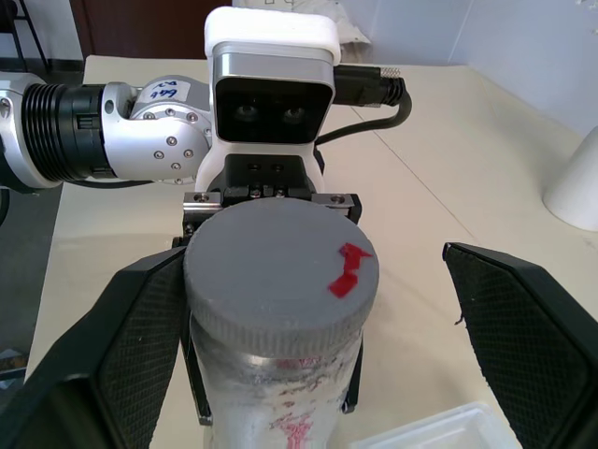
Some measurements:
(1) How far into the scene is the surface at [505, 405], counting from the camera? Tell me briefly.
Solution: The camera sees the surface at [505, 405] at a depth of 7.6 cm.
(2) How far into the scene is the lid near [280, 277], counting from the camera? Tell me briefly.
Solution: The camera sees the lid near [280, 277] at a depth of 7.9 cm.
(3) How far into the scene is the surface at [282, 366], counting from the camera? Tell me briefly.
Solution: The camera sees the surface at [282, 366] at a depth of 7.6 cm.
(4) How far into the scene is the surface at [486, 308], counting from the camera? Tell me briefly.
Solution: The camera sees the surface at [486, 308] at a depth of 8.3 cm.
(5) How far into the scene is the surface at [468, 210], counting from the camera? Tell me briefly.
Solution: The camera sees the surface at [468, 210] at a depth of 44.5 cm.
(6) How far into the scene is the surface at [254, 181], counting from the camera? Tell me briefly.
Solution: The camera sees the surface at [254, 181] at a depth of 14.7 cm.
